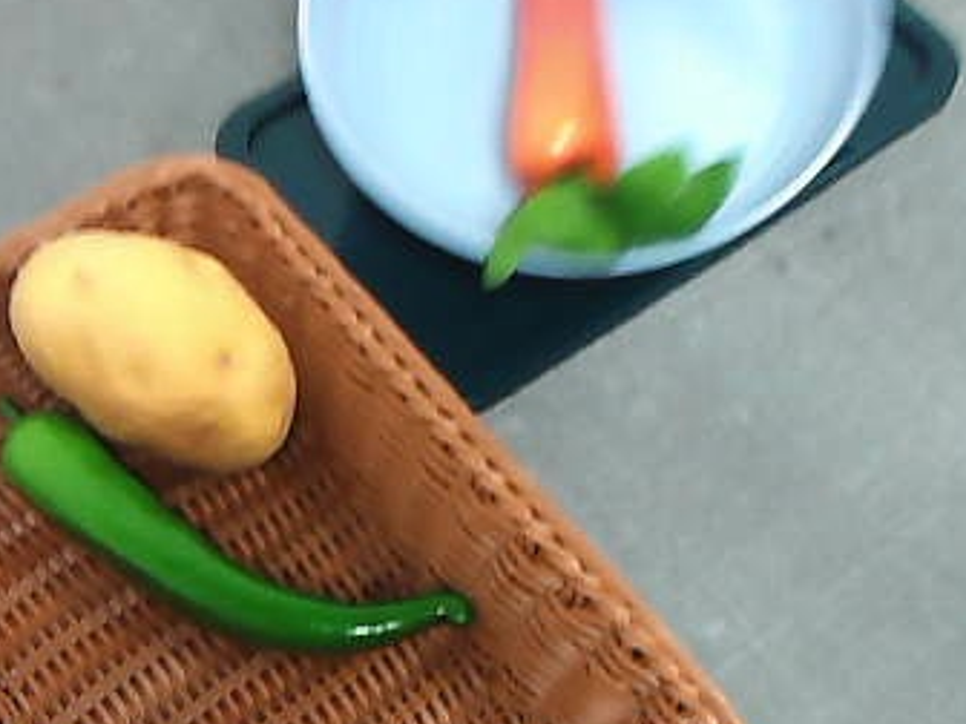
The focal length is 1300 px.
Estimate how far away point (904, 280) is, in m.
0.491
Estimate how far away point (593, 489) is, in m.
0.456
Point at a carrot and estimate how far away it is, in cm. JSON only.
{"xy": [559, 30], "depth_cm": 50.7}
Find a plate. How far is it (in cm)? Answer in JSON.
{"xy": [412, 15], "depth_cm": 53.3}
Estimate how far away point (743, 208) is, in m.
0.483
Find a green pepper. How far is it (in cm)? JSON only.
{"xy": [194, 564], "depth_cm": 40.1}
